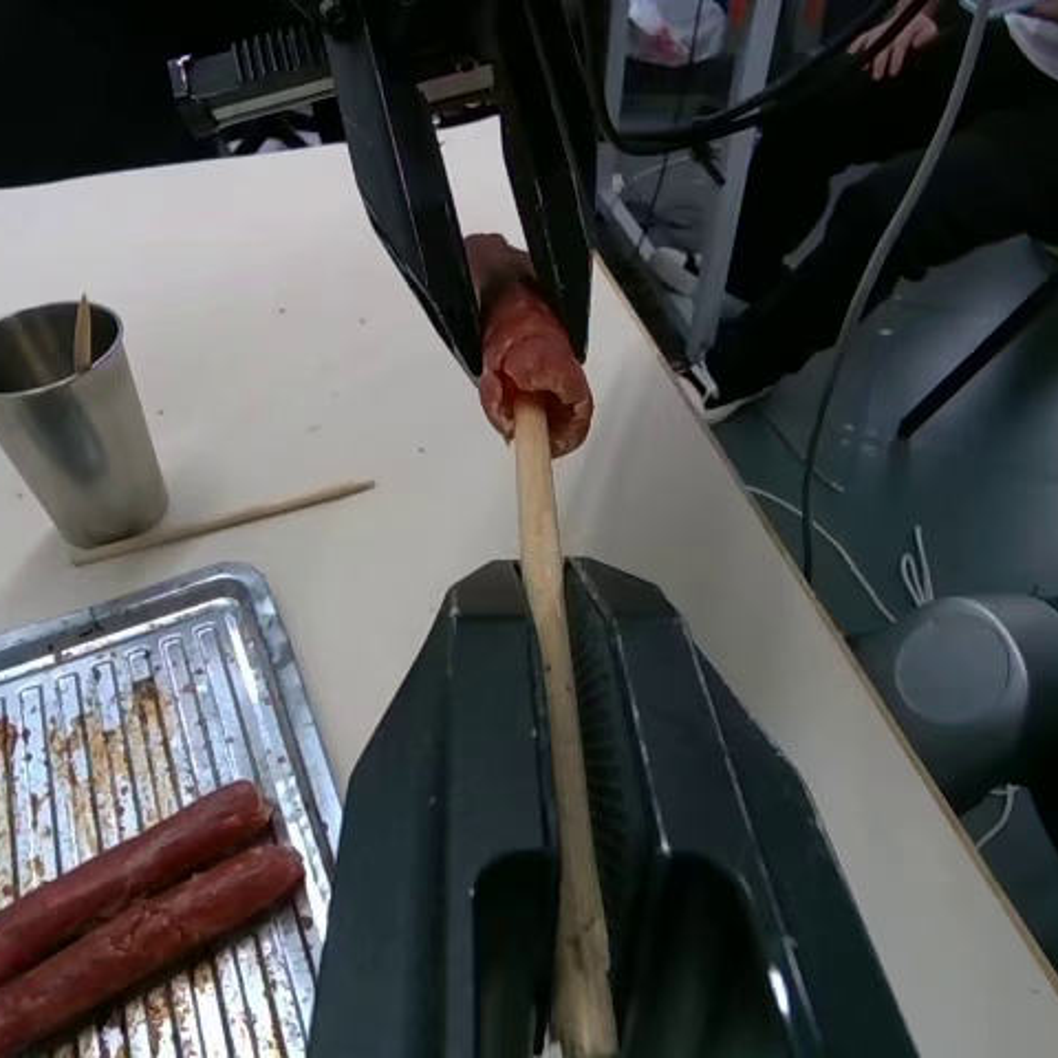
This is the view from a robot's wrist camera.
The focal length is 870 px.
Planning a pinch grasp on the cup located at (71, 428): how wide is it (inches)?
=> 2.0 in
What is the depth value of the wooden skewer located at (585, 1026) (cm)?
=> 6.5 cm
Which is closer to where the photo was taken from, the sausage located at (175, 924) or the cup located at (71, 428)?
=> The sausage
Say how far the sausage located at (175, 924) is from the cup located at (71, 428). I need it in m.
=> 0.180 m
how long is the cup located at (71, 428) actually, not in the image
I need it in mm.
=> 95 mm
